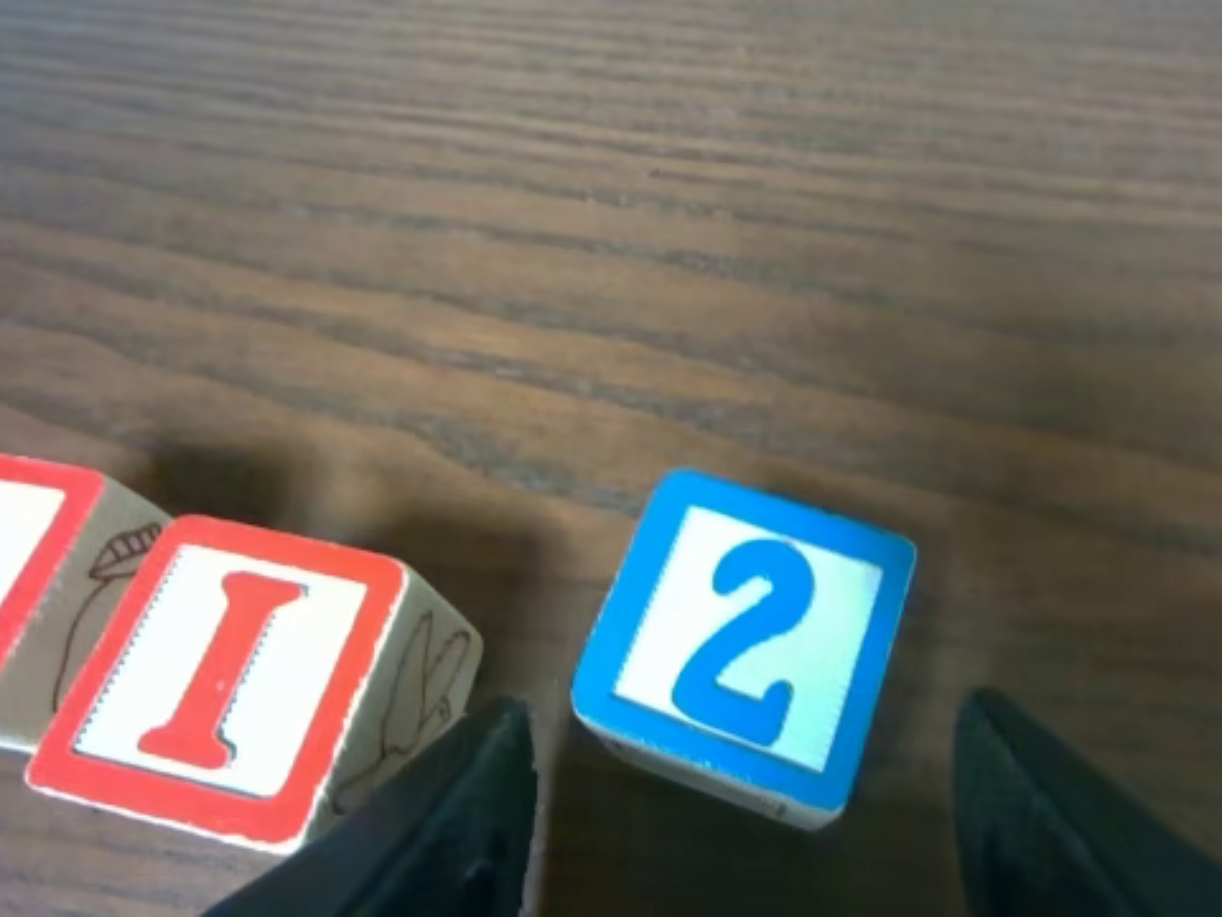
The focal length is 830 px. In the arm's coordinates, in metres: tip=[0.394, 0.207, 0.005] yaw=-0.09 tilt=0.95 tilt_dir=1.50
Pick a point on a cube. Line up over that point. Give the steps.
Cube: pixel (731, 666)
Where the gripper would land: (731, 757)
Offset right in the picture ≈ 0.000 m
Offset up in the picture ≈ 0.007 m
Picture right, in the arm's axes = (cos(yaw), sin(yaw)) = (cos(-0.09), sin(-0.09)) = (0.996, -0.090)
Picture up, in the arm's axes = (-sin(yaw), cos(yaw)) = (0.090, 0.996)
Move = offset right × picture right + offset up × picture up = 0.000 × (0.996, -0.090) + 0.007 × (0.090, 0.996) = (0.001, 0.007) m
Target = tip + move = (0.394, 0.207) + (0.001, 0.007) = (0.395, 0.214) m
Length of the move = √(0.001² + 0.007²) = 0.007 m
Lined up to begin with (within 0.02 m)? 0.007 < 0.02, so yes
